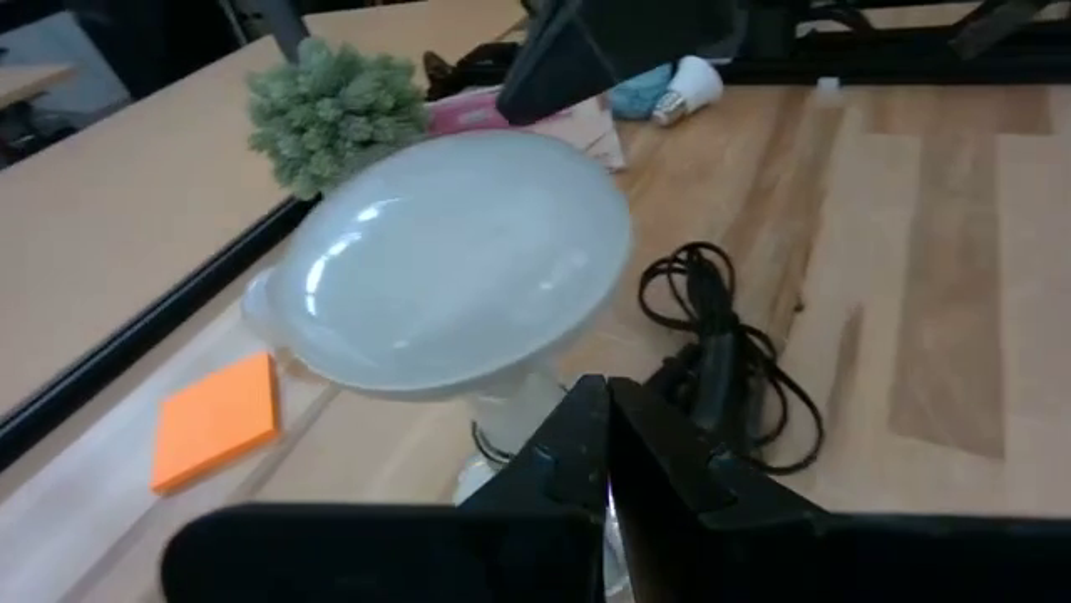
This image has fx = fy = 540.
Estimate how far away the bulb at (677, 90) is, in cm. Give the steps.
Real span ≈ 5.6 cm
Opposite edges: (658, 102), (713, 70)
Span in pixels = √((713 - 658)² + (102 - 70)²) = 64 px
Depth = focal length × real span / span in pixels = 540 × 5.6 / 64 = 47.2 cm
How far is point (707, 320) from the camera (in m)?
0.28
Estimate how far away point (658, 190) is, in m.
0.42
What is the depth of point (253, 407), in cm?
34.0
